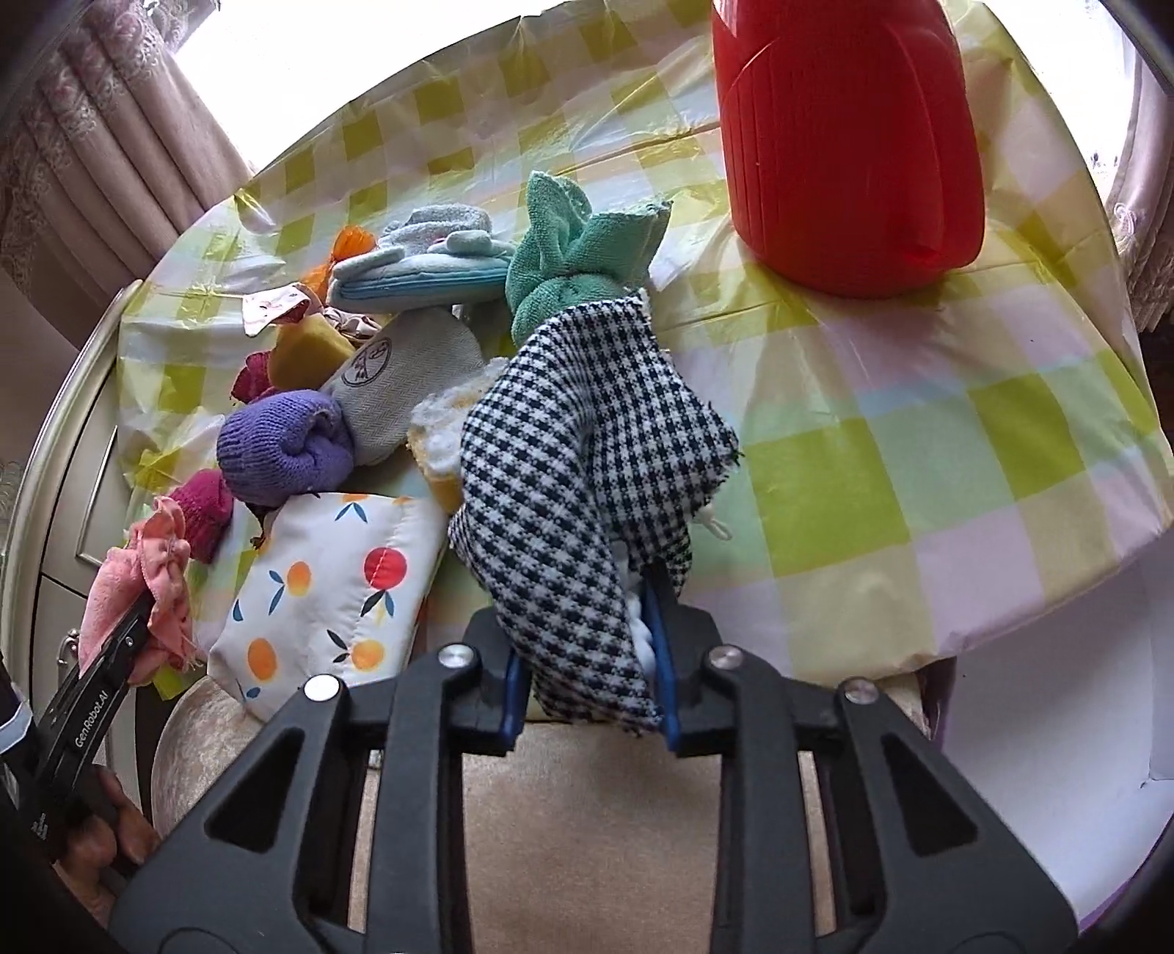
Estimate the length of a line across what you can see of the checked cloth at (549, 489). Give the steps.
Actual size ≈ 5.3 cm
Opposite edges: (460, 463), (687, 531)
Size in the image = √((687 - 460)² + (531 - 463)²) = 237 px
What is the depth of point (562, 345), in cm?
10.6
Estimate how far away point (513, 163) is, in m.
0.40
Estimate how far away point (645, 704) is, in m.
0.08
